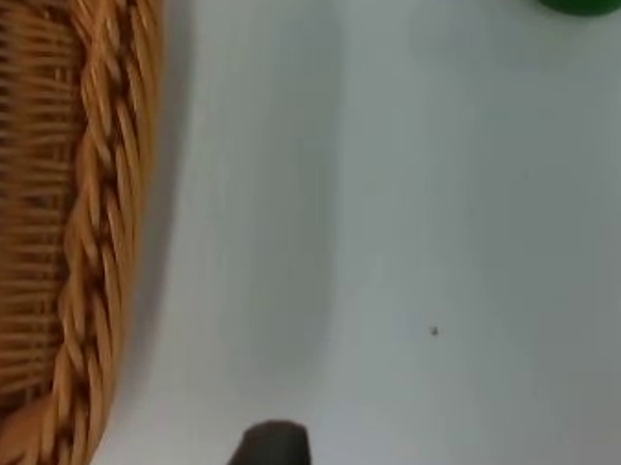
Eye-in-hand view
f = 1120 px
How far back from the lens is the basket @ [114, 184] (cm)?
Around 29.4 centimetres.

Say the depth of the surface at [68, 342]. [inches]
Around 11.2 inches.

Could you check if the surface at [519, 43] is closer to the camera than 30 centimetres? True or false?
False.

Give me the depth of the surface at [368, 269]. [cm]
Around 34.5 centimetres.

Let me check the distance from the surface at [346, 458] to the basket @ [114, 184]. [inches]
Around 4.3 inches.

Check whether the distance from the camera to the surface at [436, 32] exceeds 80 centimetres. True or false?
False.

